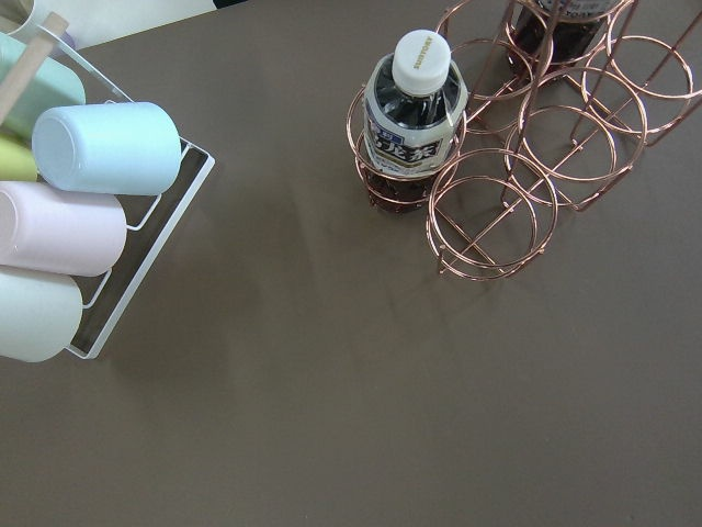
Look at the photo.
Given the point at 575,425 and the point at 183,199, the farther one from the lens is the point at 183,199.
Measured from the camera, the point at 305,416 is 45.8 centimeters away.
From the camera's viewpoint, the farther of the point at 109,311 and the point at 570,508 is the point at 109,311.
